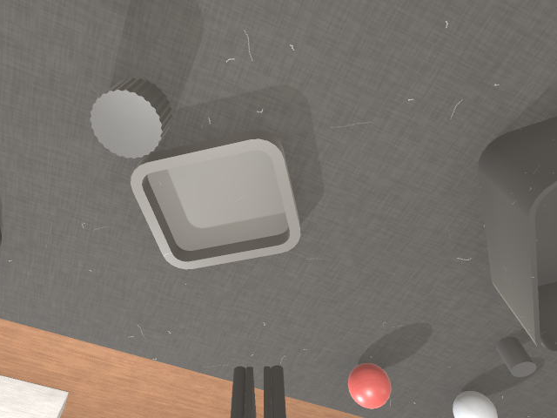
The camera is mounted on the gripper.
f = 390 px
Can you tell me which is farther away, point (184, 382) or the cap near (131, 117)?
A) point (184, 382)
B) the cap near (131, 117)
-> A
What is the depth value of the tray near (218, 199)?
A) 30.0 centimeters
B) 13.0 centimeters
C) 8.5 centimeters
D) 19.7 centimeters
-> A
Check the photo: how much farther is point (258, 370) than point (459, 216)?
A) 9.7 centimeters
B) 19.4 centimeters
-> A
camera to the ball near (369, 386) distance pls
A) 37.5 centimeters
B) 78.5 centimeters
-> A
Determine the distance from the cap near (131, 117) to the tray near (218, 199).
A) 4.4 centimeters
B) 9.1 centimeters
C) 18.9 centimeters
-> B
